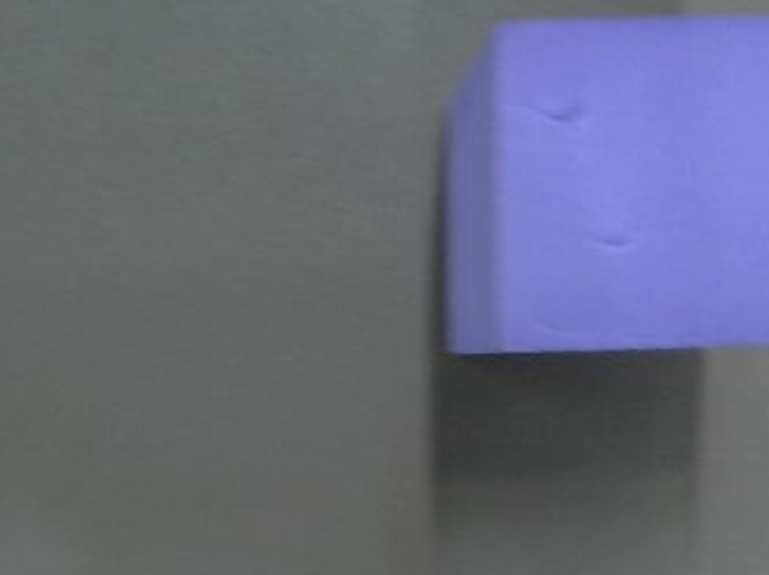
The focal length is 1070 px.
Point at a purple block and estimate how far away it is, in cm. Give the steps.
Location: (643, 174)
Opposite edges: (636, 18), (645, 348)
Size in the image = √((645 - 636)² + (348 - 18)²) = 330 px
True size ≈ 5.7 cm
Distance = focal length × true size / size in the image = 1070 × 5.7 / 330 = 18.5 cm
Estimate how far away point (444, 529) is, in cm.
24.2
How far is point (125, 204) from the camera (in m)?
0.243
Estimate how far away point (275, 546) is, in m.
0.242
